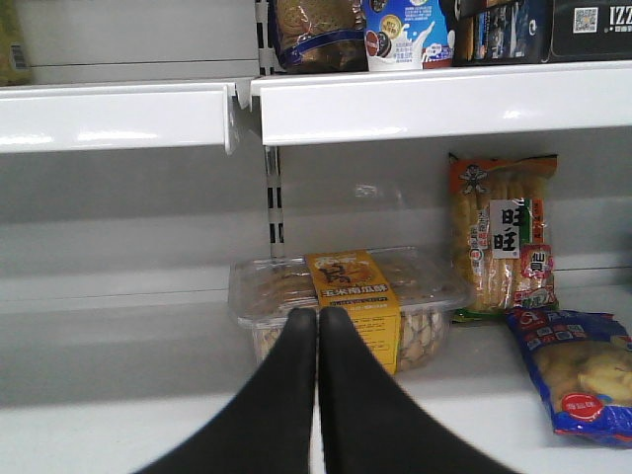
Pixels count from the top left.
Please tell me the depth of the biscuit box seen at (346,297) as seen from the camera.
Answer:
462 mm
What distance separates the point at (73,250) from the camera?
Answer:
647 mm
Tell me how far it is between the point at (397,280) and the biscuit box seen at (346,297).
Answer:
66 mm
Looking at this photo, what's the depth of the point at (368,393)?
Answer:
79 mm
The point at (397,280) — depth?
Answer:
497 mm
Which one is closer to the lens, the point at (531,336) or the point at (524,112), in this image?
Answer:
The point at (524,112)
Along the viewing direction, how far away is the point at (218,397)?
Answer:
481 mm
Tell me how far into the scene the point at (367,332) sits, measured from the camera.
Answer:
456 mm
